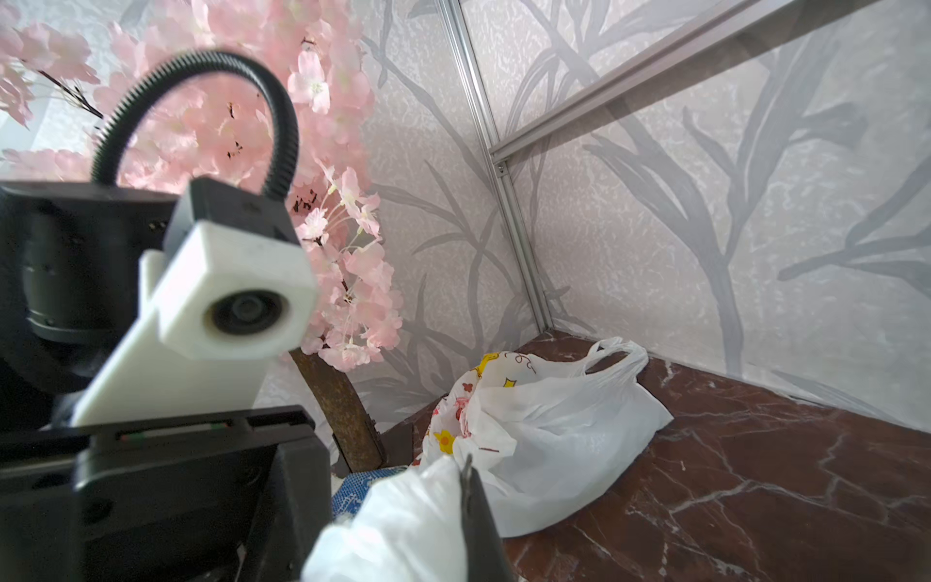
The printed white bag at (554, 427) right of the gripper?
yes
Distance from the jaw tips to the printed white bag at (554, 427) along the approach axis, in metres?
Roughly 0.246m ahead of the tips.
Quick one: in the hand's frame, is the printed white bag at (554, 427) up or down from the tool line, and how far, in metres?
It's 0.248m down.
